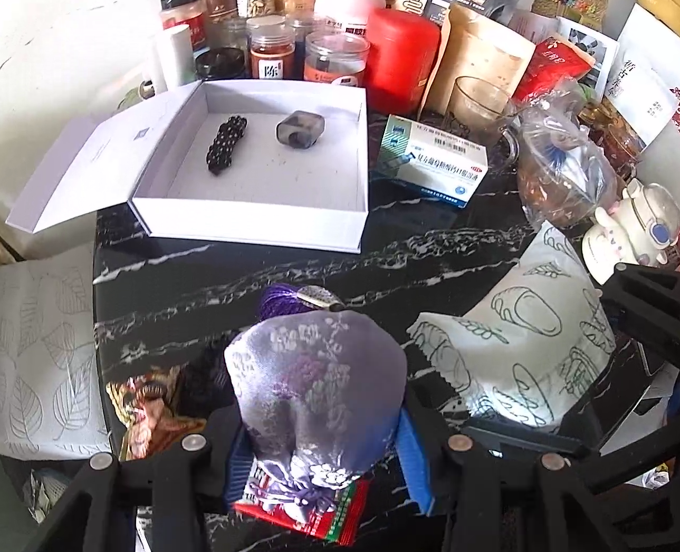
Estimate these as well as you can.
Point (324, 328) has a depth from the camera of 10.1 cm.
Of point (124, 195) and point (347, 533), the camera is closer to point (347, 533).
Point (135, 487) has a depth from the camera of 5.7 cm.
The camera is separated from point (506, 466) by 6.8 cm.
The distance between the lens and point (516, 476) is 6.5 cm.
